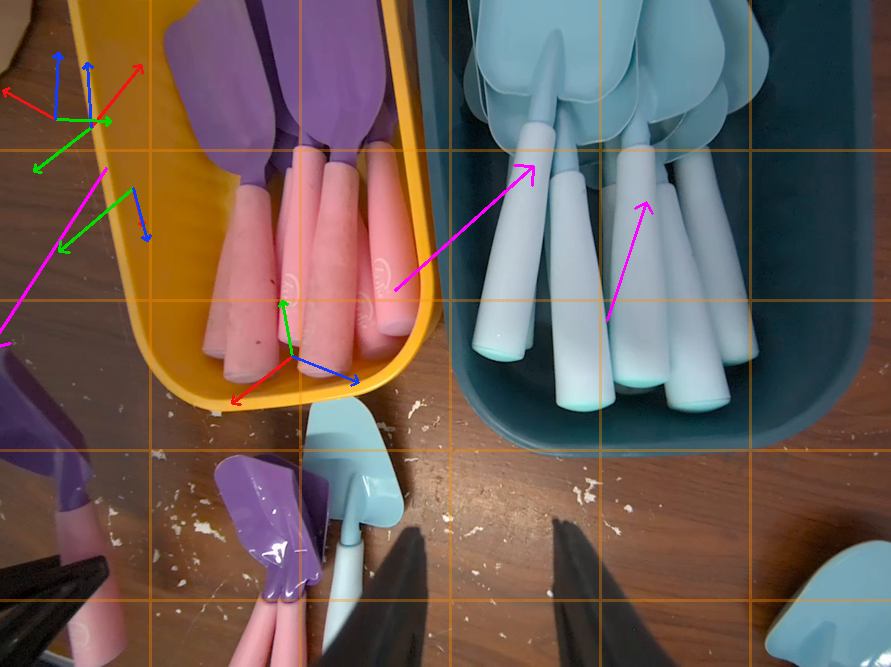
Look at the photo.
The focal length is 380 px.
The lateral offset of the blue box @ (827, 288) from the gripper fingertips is fifteen centimetres right.
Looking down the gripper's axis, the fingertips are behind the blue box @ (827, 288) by nine centimetres.
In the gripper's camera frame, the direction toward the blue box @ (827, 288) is up.
